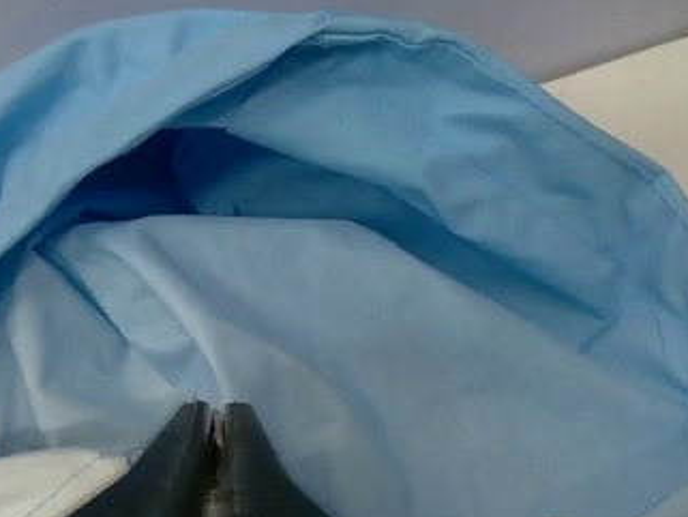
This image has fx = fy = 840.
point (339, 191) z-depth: 21.3 cm.
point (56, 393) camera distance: 17.6 cm.
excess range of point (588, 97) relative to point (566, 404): 7.0 cm.
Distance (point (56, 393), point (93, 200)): 4.8 cm.
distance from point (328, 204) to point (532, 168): 4.9 cm.
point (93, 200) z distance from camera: 19.6 cm.
